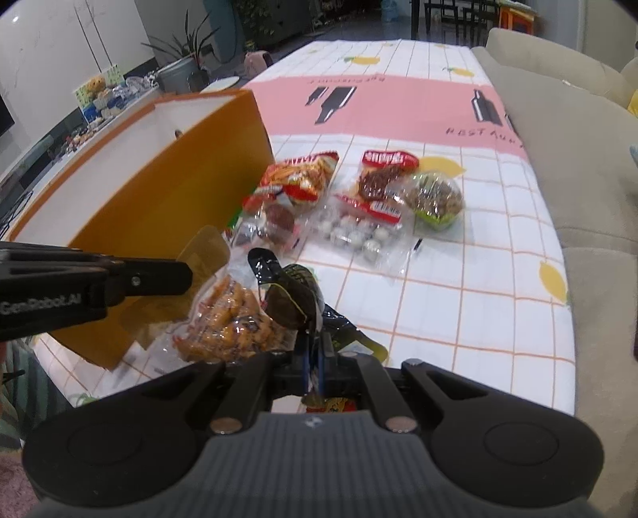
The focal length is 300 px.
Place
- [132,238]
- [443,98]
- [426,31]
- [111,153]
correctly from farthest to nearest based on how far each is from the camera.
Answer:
[426,31] > [443,98] > [111,153] > [132,238]

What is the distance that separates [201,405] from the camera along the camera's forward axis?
0.06 metres

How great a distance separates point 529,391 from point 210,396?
0.21 metres

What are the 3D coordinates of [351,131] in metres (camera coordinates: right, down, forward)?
(0.053, -0.195, 0.392)

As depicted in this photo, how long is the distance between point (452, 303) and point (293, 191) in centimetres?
16.5

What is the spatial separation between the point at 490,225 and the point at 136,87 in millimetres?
2072

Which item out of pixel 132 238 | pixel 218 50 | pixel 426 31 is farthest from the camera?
pixel 426 31

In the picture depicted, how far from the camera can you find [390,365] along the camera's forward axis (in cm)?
19.9

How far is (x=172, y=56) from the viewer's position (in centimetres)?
162.6

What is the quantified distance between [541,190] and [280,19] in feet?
10.92

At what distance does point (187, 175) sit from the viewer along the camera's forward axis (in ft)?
0.80

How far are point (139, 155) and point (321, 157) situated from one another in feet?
0.94

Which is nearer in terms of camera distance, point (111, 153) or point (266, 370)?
point (266, 370)

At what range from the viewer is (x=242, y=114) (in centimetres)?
26.9

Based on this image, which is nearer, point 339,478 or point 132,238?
point 339,478

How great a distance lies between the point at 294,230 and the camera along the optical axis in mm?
262

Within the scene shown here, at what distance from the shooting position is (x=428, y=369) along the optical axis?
0.267 ft

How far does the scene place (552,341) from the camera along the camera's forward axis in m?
0.18

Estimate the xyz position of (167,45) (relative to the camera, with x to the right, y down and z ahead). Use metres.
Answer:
(-1.091, -1.658, 1.544)

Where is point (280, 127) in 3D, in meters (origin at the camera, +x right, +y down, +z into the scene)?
(-0.055, -0.227, 0.440)

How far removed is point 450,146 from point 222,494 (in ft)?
1.34

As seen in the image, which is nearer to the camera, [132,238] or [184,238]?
[132,238]

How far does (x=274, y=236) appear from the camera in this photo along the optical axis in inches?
9.85
